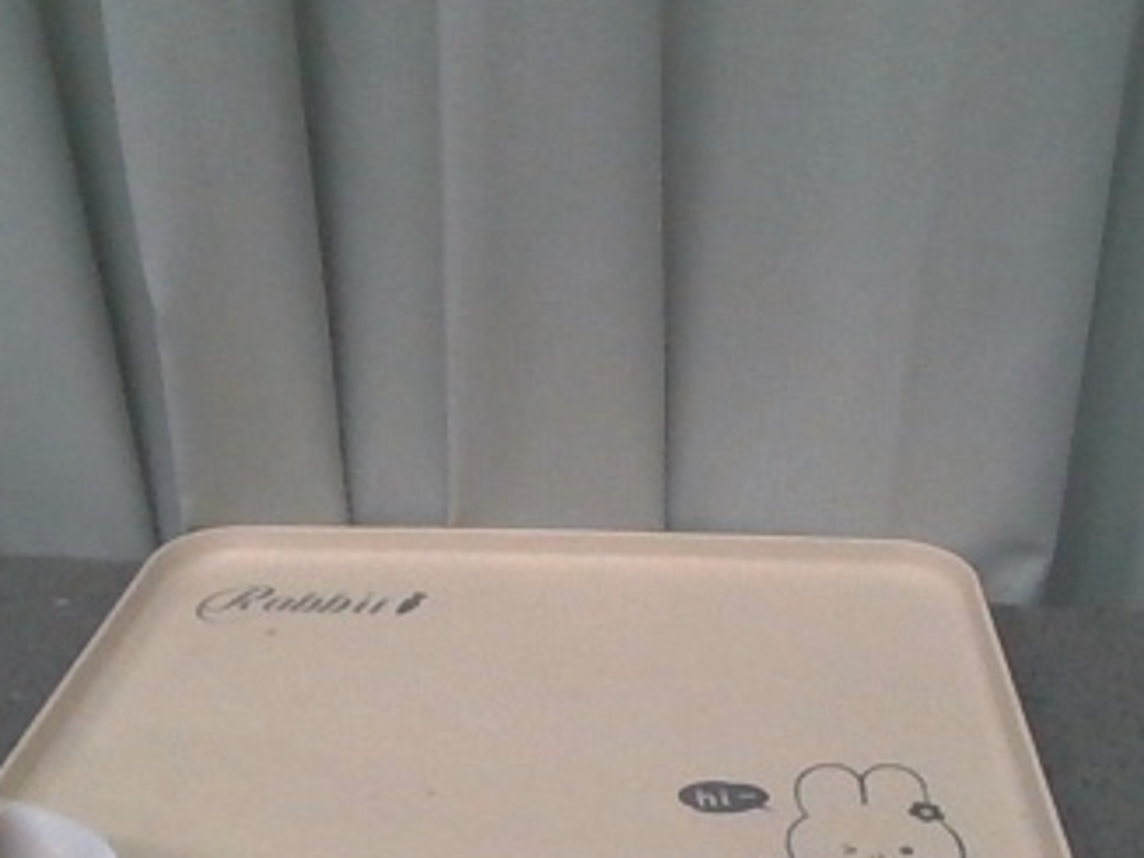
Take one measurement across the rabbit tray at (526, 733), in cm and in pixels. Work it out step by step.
Physical size ≈ 38.2 cm
Edges: (39, 713), (1035, 756)
Size in pixels = sqrt((1035 - 39)^2 + (756 - 713)^2) = 997 px
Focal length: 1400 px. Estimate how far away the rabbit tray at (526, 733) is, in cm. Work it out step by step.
Depth = focal length * physical size / size in pixels = 1400 * 38.2 / 997 = 53.6 cm
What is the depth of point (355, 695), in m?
0.568
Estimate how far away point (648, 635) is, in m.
0.600
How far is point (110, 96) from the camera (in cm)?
56.8
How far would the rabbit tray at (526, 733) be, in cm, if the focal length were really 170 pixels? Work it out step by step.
Depth = focal length * physical size / size in pixels = 170 * 38.2 / 997 = 6.5 cm
